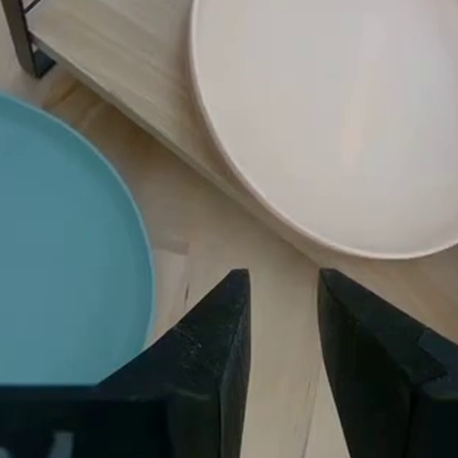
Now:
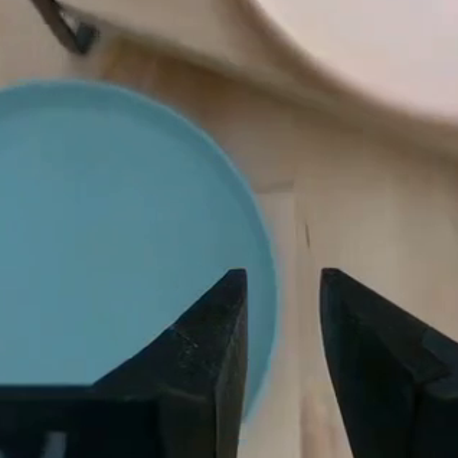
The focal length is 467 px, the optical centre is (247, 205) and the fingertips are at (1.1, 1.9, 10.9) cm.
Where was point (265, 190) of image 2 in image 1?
[162, 246]
